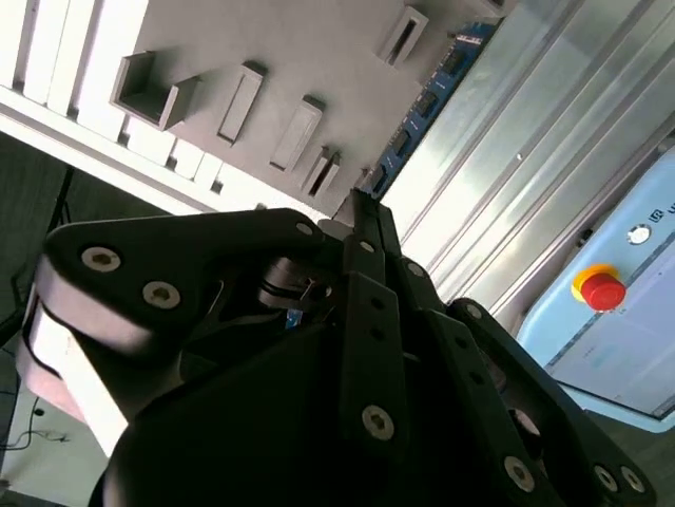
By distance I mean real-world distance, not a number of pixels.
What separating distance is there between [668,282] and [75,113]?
19.66 inches

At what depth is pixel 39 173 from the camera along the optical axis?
1215 mm

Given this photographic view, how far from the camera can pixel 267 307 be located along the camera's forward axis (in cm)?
11.4

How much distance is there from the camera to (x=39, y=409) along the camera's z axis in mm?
1543

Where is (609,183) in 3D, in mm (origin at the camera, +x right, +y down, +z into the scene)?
(222, -54, 337)

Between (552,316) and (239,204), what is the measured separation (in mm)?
283

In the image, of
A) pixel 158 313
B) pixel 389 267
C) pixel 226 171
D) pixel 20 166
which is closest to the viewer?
pixel 158 313

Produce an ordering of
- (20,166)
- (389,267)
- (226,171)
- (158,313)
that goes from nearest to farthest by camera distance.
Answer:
(158,313) < (389,267) < (226,171) < (20,166)

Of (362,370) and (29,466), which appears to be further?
(29,466)

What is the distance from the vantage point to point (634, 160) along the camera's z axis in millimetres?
328

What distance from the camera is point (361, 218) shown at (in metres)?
0.15

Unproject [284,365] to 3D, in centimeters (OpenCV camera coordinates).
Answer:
(-1.0, 2.1, 7.7)

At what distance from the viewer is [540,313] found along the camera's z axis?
35.7 centimetres

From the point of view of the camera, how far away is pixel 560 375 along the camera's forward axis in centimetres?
39.6

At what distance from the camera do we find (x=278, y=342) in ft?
0.27

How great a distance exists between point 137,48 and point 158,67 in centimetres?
1.8

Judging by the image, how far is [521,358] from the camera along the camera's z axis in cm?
11.2

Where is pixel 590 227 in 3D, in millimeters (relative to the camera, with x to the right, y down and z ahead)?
(217, -19, 354)

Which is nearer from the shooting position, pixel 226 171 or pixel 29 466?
pixel 226 171

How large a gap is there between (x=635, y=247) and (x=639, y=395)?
185mm

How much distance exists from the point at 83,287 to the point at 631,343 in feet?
1.46
